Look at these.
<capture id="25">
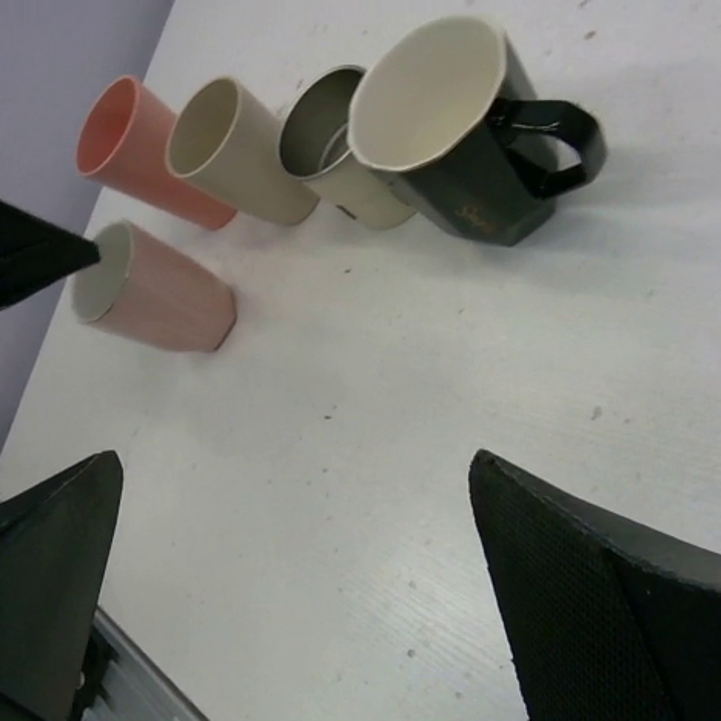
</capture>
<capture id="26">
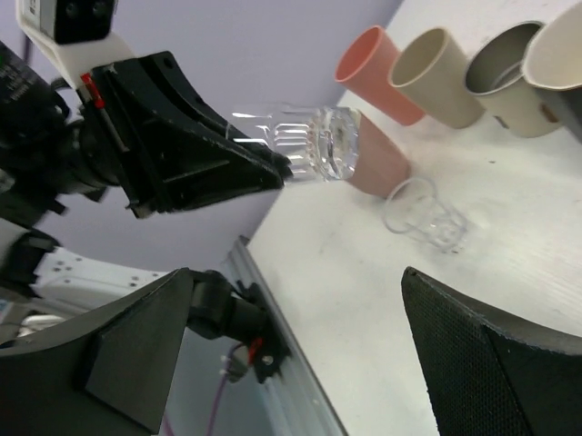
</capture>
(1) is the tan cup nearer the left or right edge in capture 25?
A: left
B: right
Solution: A
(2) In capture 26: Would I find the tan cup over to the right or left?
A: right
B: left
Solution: A
